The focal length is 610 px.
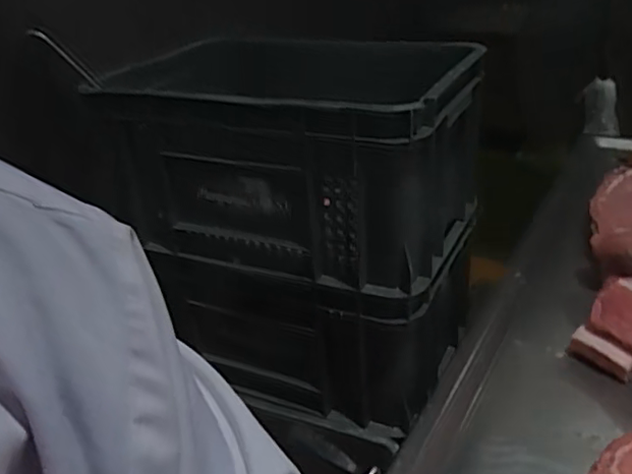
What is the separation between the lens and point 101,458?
248 mm

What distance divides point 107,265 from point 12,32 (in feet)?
2.40

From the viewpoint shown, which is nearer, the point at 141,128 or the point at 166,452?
the point at 166,452

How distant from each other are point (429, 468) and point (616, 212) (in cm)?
75.5

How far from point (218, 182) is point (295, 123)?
6.90 inches

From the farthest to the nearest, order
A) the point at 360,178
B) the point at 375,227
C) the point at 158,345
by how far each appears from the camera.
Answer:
the point at 375,227 → the point at 360,178 → the point at 158,345

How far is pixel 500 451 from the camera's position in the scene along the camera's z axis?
757mm

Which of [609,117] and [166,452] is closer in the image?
[166,452]

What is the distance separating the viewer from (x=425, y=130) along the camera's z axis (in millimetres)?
690

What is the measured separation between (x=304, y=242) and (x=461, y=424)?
31.1 centimetres

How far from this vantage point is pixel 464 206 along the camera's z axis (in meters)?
0.97

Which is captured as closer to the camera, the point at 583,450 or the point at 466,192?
the point at 583,450

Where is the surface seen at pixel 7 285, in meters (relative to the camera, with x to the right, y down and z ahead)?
(-0.115, 0.018, 0.227)

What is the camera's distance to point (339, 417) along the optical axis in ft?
2.98

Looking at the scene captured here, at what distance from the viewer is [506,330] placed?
97.5cm

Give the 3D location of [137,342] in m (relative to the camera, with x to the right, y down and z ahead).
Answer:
(-0.078, 0.046, 0.267)

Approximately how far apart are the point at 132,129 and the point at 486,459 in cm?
62.9

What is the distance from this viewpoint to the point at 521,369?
886mm

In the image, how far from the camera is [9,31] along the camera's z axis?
847 millimetres

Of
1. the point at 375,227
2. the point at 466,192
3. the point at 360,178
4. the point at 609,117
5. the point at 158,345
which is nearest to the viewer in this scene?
the point at 158,345

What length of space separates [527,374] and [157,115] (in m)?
0.64

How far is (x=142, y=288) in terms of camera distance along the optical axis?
0.881 ft

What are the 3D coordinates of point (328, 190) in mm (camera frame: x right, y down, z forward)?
(15, -55, 722)
